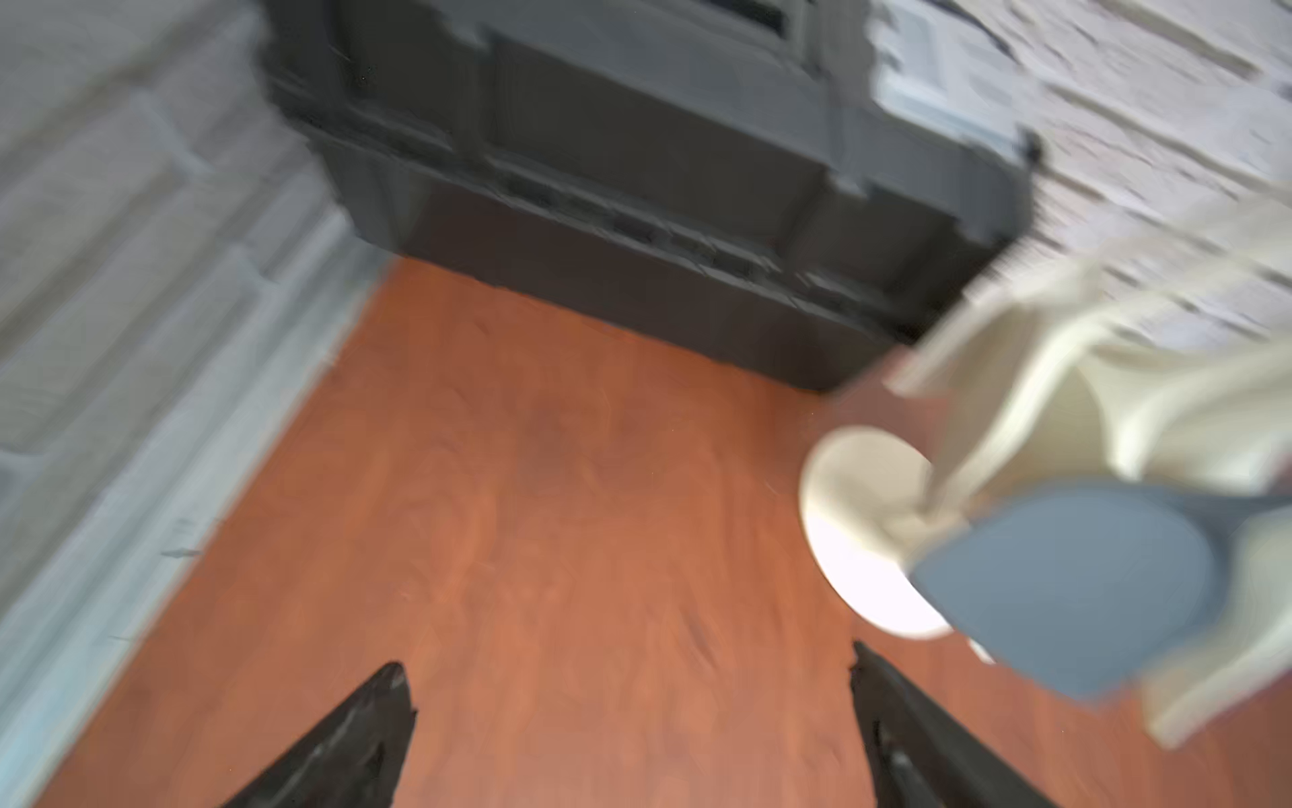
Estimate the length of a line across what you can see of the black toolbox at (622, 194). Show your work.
True span ≈ 39.6 cm
Endpoints: (339, 194), (1030, 194)
Span in pixels = 1030 - 339 = 691 px
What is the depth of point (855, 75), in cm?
22.3
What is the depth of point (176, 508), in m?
0.27
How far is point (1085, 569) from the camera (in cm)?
17.3
